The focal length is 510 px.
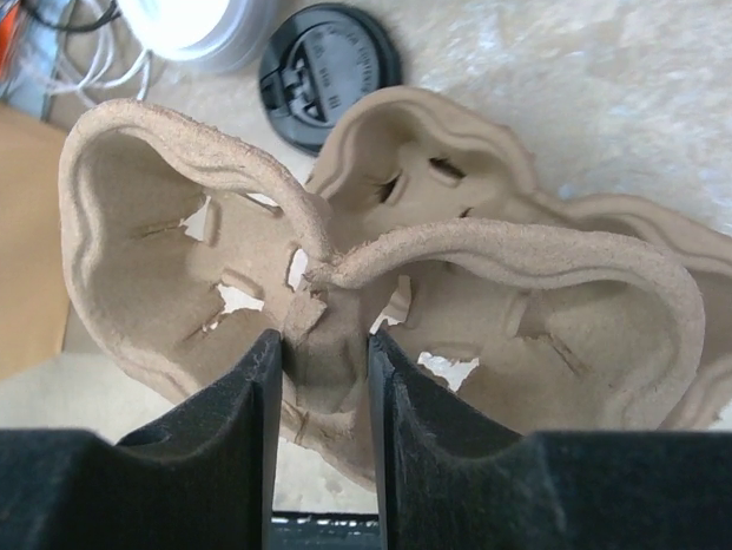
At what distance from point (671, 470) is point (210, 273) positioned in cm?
20.3

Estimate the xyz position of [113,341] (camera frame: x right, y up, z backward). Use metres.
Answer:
(-0.097, -0.026, -0.190)

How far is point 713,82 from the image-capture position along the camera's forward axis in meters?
0.264

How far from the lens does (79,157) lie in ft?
0.521

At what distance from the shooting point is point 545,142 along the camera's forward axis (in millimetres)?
295

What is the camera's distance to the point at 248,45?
324 mm

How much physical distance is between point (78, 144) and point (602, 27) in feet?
0.850

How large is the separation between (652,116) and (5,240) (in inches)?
16.63

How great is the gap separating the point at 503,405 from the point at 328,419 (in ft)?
0.199

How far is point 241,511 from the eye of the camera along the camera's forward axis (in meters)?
0.074

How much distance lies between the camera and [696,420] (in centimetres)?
23.0

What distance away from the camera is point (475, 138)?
0.221 meters

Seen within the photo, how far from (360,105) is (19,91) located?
0.353m

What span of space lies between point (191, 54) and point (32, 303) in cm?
25.5

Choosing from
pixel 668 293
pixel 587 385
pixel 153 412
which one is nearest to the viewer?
pixel 668 293

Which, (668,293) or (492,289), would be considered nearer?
(668,293)

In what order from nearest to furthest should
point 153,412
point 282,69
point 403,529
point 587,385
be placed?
point 403,529 < point 587,385 < point 282,69 < point 153,412

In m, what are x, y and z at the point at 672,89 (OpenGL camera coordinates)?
(0.155, 0.094, -0.270)

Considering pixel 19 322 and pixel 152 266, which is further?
pixel 19 322

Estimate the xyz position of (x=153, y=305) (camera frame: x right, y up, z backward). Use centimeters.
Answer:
(-8.5, -1.2, -19.9)

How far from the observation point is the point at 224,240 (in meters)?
0.214

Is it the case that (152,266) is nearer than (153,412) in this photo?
Yes

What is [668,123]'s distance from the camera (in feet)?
0.899
